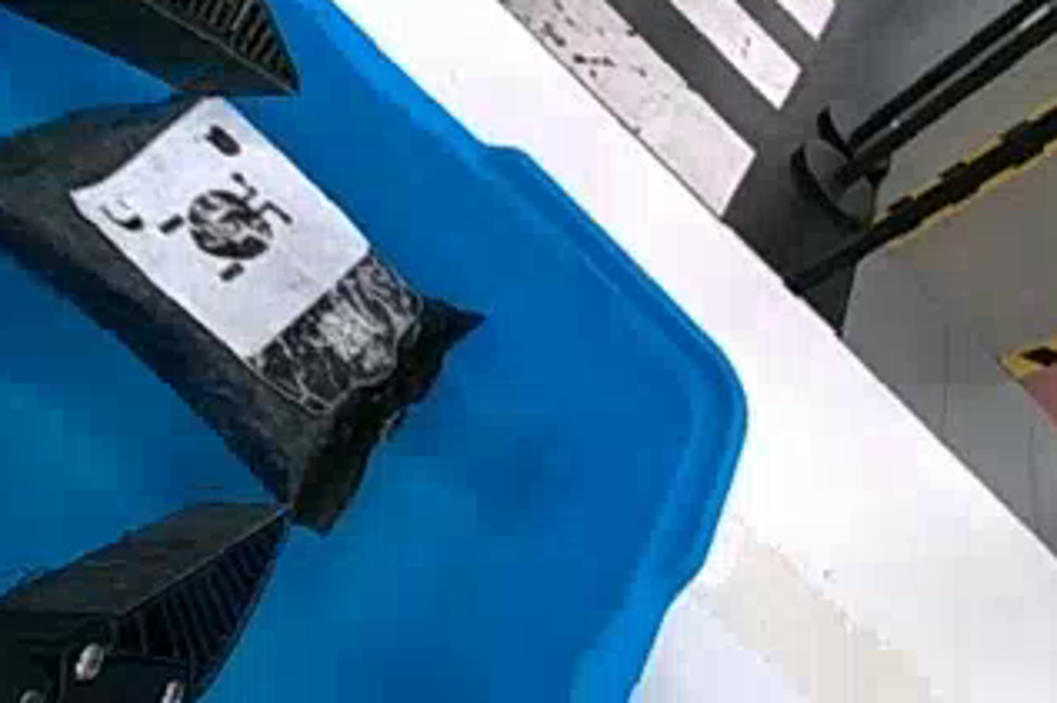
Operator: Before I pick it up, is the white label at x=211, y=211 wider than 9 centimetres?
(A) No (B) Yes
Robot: (A)
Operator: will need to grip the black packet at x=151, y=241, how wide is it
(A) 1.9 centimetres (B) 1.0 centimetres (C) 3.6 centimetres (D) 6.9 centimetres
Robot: (D)
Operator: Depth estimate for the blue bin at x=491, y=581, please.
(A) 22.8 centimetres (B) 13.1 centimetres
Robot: (A)
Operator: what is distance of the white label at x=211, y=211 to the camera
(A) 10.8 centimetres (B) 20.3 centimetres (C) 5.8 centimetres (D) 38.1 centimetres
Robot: (B)
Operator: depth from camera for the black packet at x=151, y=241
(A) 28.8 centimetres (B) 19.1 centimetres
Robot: (B)
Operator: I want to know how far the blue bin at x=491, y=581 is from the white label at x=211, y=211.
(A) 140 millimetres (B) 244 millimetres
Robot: (A)
